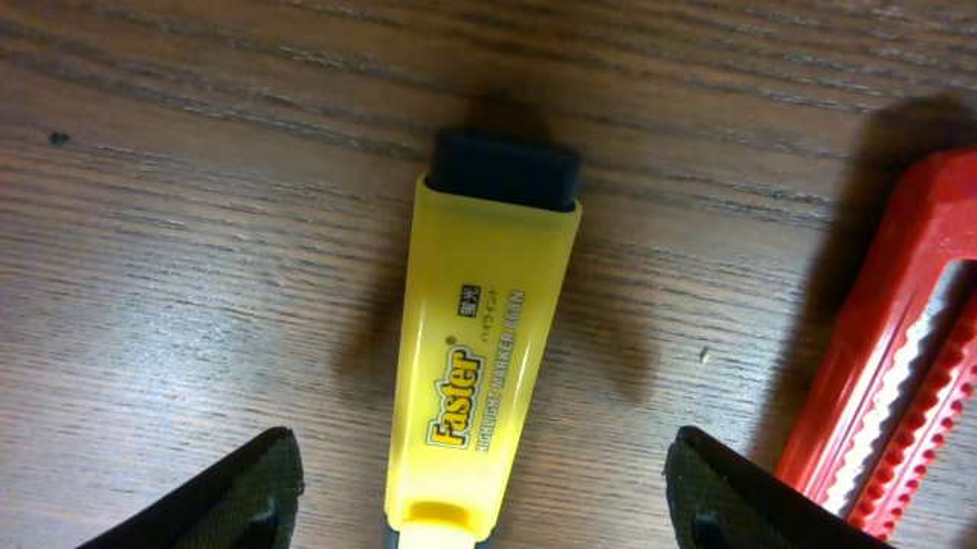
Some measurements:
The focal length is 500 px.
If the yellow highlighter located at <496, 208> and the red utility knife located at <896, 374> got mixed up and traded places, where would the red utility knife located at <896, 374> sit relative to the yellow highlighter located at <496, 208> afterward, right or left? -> Left
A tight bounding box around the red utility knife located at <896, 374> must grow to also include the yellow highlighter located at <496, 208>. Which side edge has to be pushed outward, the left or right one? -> Left
